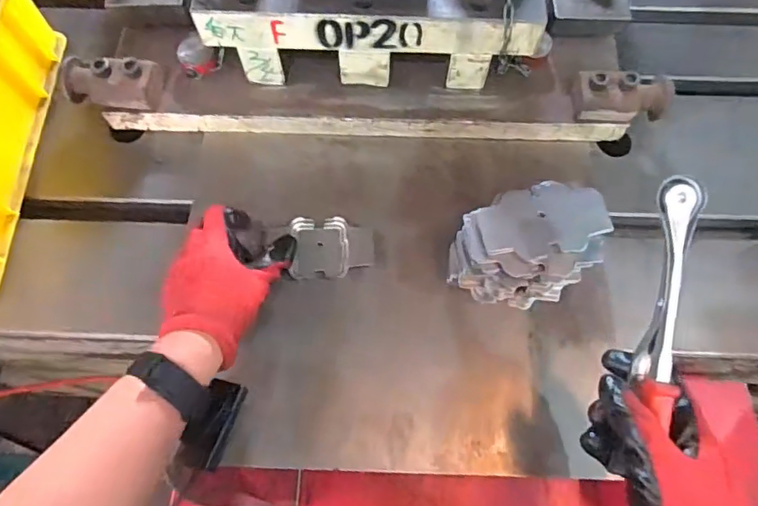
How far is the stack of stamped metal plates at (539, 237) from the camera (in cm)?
47.9
